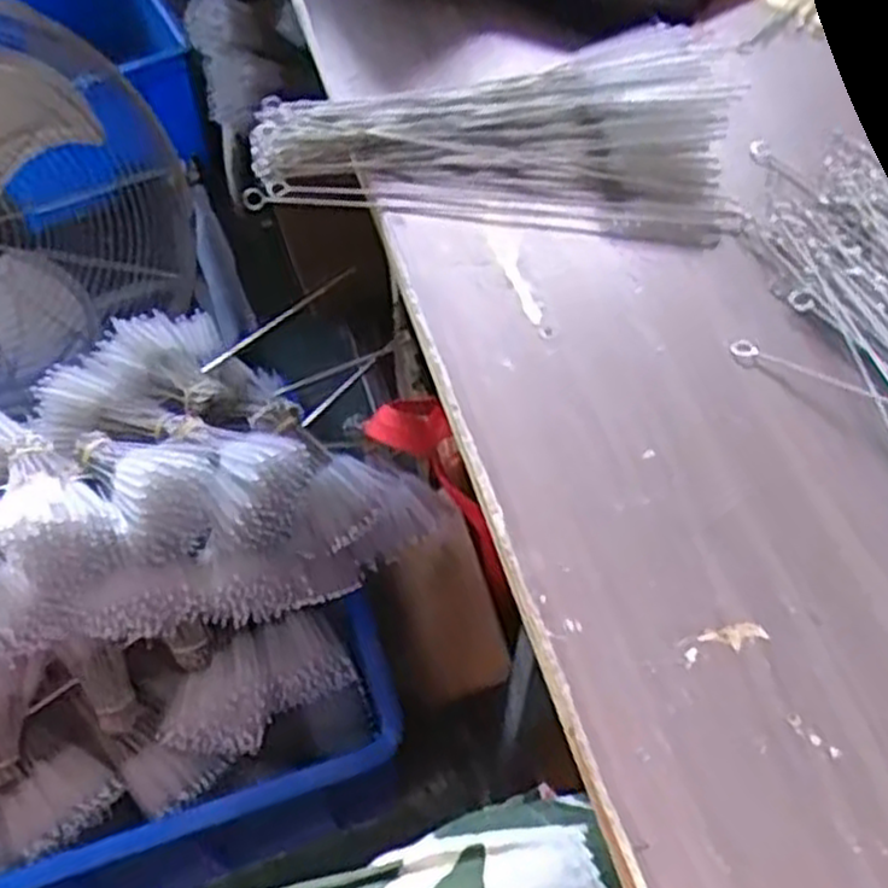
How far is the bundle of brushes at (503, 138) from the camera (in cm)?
46.2
